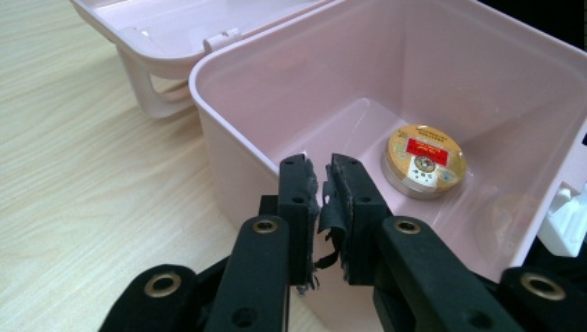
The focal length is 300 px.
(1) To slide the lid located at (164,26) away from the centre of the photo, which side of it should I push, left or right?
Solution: Right
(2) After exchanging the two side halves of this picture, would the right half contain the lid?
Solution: Yes
